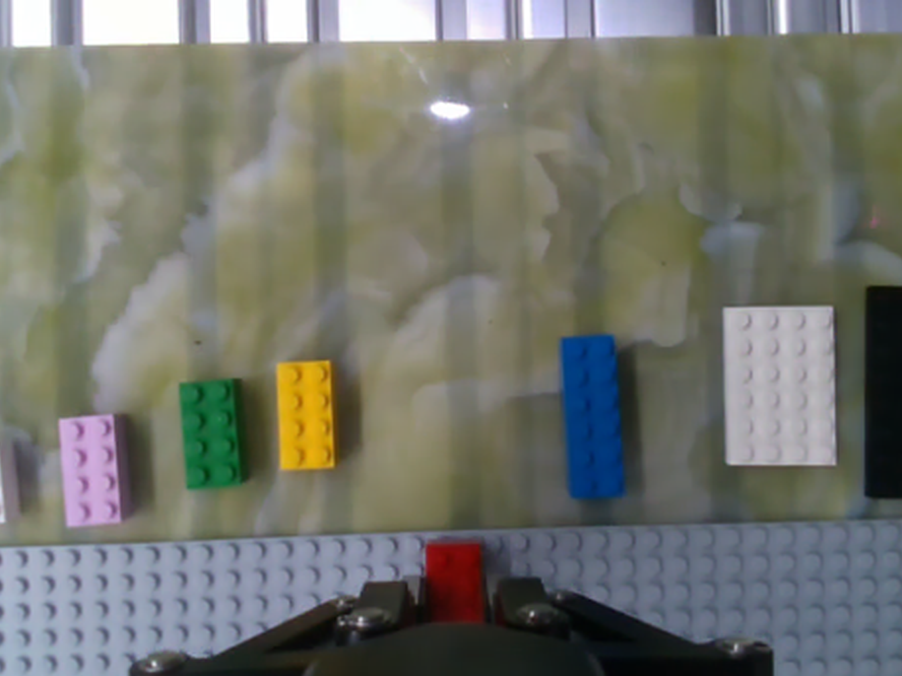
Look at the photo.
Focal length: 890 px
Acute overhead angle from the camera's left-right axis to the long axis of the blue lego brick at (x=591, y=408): 86 degrees
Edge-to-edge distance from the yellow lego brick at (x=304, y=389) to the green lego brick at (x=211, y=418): 0.010 m
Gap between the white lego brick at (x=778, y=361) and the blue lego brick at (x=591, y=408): 0.032 m
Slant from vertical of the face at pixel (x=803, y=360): 88 degrees
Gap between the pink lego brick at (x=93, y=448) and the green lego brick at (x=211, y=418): 0.016 m
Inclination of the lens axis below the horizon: 87 degrees
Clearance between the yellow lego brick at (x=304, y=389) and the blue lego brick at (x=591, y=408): 0.068 m
